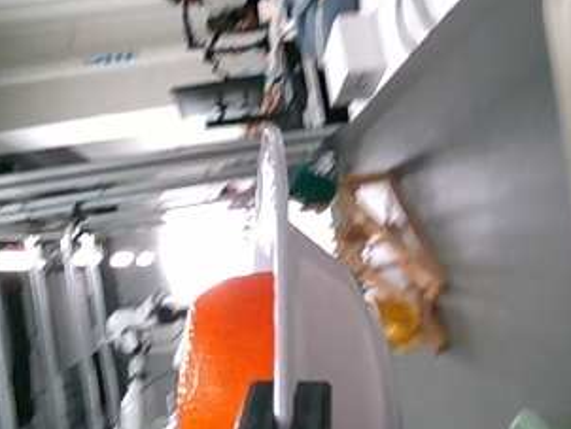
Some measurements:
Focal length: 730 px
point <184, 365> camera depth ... 8in
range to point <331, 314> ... 7in
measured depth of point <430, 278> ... 37in
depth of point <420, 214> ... 39in
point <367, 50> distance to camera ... 44in
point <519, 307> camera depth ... 27in
